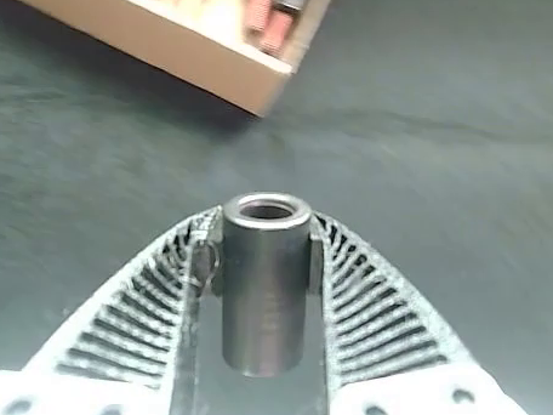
- Could you tell me how long the sleeve seen at (266, 278) is in the real world? Tell me briefly.
- Around 0.042 m long.
- How much distance separates the camera from the sleeve seen at (266, 278)? Tell me briefly.
- It's about 0.120 m away.
- Measure the width of the sleeve seen at (266, 278) from the image. Tell me briefly.
- Just about 0.020 m.
